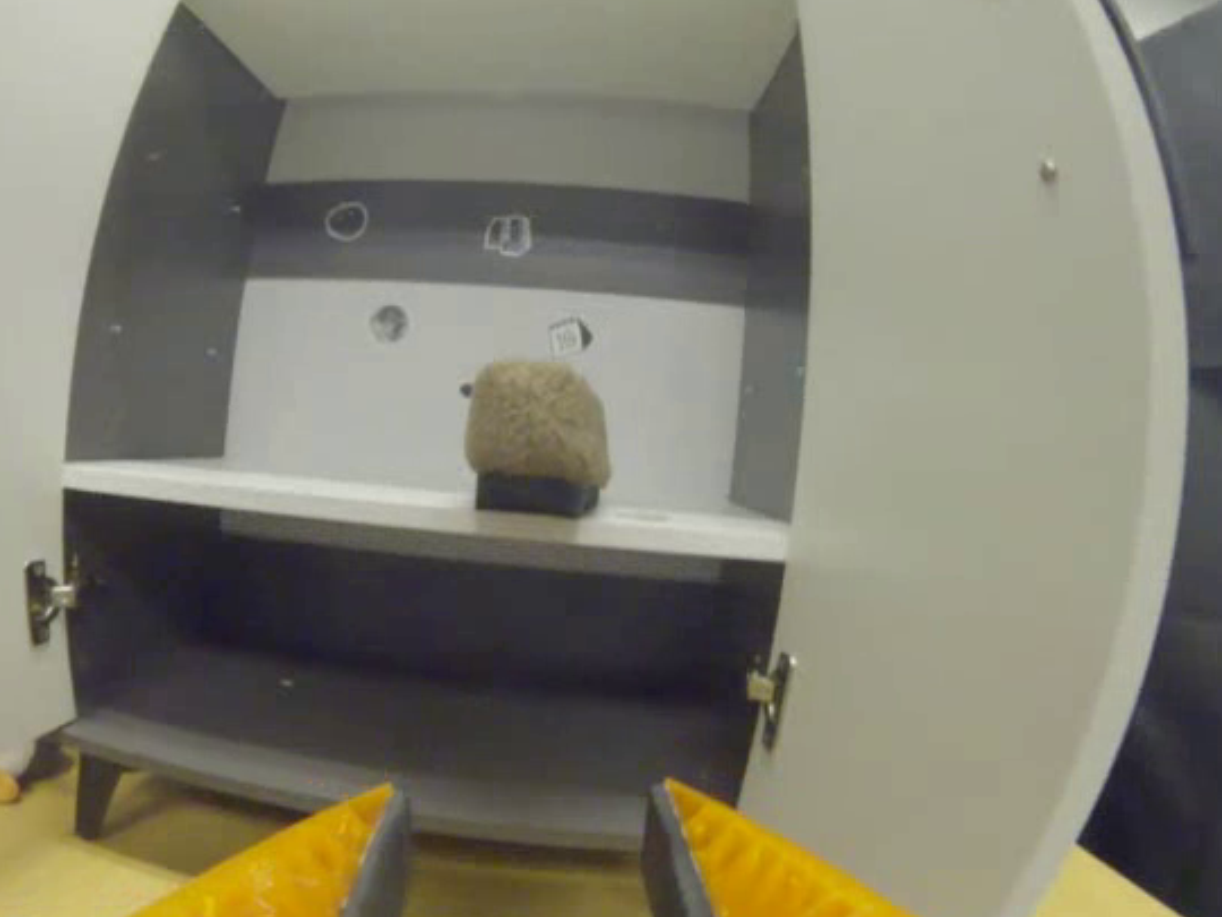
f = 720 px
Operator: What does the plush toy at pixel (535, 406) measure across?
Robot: 6.7 cm
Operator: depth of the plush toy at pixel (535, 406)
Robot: 33.1 cm
